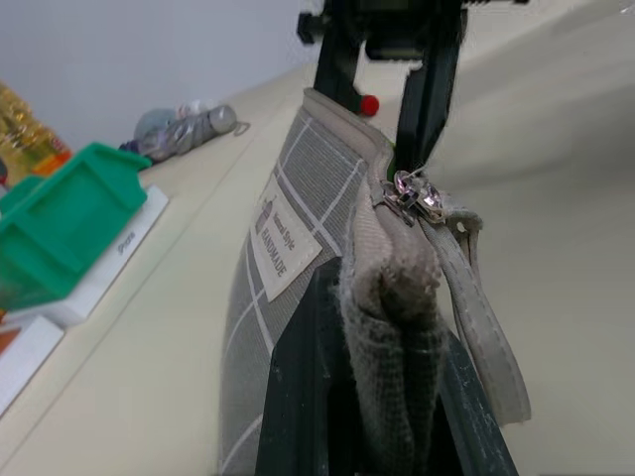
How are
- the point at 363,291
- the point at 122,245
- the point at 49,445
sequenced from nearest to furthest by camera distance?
1. the point at 363,291
2. the point at 49,445
3. the point at 122,245

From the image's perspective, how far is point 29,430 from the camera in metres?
0.250

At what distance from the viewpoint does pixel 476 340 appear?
0.080 meters

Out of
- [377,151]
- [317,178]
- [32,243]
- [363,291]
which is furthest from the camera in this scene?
[32,243]

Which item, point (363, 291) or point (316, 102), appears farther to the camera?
point (316, 102)

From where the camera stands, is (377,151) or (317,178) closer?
(377,151)

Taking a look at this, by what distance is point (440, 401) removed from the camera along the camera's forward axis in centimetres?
6.0

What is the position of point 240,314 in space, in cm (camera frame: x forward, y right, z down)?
(14.9, -2.9, 2.8)

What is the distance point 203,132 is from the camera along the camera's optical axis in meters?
0.563

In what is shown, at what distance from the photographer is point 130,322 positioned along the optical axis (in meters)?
0.291

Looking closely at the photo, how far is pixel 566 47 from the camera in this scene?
0.935 feet

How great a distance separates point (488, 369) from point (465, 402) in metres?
0.024

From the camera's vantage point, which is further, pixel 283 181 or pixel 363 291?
pixel 283 181

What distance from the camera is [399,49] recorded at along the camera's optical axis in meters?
0.169

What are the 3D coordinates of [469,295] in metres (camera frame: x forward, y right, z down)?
(0.083, 0.033, 0.012)

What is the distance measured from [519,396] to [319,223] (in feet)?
0.229

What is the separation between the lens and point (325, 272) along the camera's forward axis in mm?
84

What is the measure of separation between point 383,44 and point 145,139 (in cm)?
52.6

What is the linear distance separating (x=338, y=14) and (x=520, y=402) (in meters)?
0.162

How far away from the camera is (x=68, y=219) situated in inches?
13.21

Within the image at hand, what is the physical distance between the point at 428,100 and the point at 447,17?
3.3 centimetres

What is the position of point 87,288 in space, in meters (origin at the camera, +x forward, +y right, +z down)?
(0.342, -0.200, 0.042)

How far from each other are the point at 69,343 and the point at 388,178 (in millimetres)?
326
